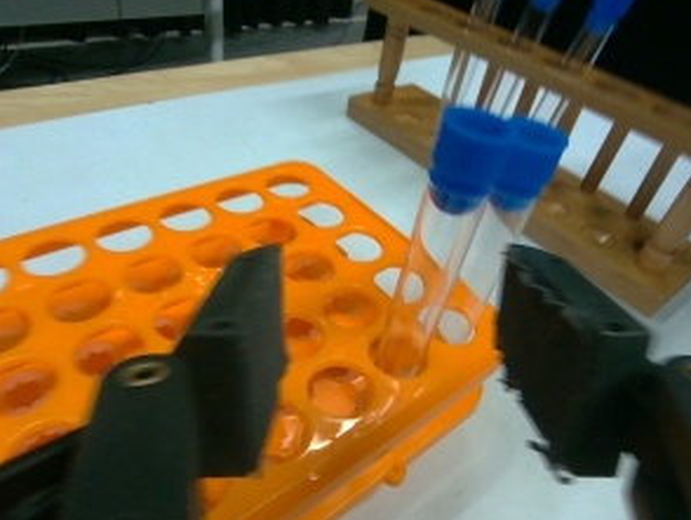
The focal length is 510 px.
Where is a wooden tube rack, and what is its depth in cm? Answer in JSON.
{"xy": [633, 252], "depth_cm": 26.9}
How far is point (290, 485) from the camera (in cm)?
11.8
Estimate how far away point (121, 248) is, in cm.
18.4
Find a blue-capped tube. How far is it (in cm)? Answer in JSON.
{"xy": [471, 144], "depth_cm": 10.2}
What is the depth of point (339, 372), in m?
0.15
